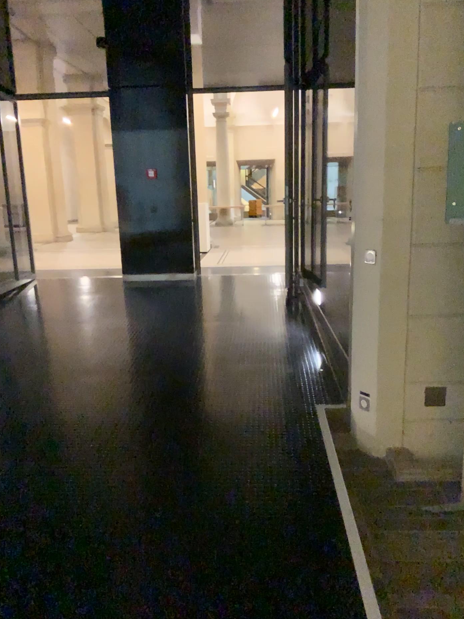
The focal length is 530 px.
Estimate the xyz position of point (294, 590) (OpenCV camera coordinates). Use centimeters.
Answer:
(23, 105, 199)

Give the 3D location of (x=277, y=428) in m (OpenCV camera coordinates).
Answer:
(0.27, 0.72, 3.24)

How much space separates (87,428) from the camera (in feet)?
10.8

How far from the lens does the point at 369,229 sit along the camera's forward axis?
3.02 m

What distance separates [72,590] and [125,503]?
0.55 m

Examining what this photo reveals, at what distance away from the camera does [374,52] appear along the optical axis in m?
2.80

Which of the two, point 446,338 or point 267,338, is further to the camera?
point 267,338

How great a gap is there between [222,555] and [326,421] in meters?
1.35

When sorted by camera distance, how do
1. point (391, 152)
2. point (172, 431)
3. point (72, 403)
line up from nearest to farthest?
1. point (391, 152)
2. point (172, 431)
3. point (72, 403)

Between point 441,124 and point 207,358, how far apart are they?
2467mm

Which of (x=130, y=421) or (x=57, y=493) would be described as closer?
(x=57, y=493)

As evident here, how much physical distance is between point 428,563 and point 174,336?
312 cm

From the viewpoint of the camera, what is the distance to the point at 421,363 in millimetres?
3072

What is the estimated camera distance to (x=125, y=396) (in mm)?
3726

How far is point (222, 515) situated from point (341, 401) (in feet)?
4.61

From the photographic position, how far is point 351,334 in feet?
10.9

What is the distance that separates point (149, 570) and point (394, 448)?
1.67 metres

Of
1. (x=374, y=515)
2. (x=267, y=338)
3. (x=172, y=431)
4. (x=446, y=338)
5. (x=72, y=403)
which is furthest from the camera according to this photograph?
(x=267, y=338)

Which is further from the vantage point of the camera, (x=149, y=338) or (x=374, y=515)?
(x=149, y=338)

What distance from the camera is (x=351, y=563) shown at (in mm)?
2122

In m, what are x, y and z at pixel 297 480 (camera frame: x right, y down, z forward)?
(0.33, 0.87, 2.70)

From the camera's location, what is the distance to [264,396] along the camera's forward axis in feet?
12.1

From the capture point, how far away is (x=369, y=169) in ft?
9.67
